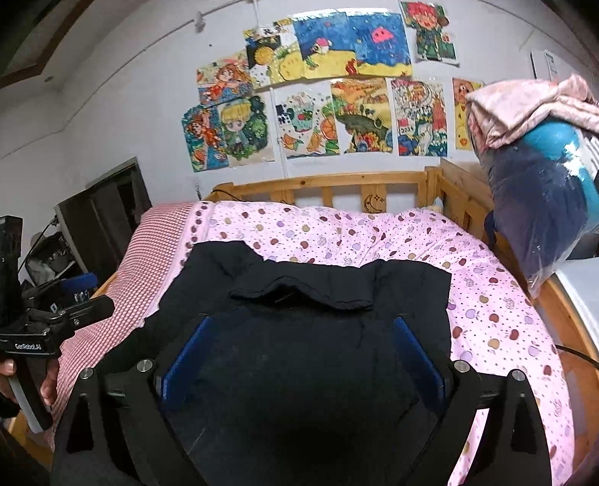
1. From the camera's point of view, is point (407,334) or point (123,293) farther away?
point (123,293)
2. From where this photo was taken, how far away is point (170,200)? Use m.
1.366
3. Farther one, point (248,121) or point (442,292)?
point (248,121)
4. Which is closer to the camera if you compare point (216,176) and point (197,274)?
point (197,274)
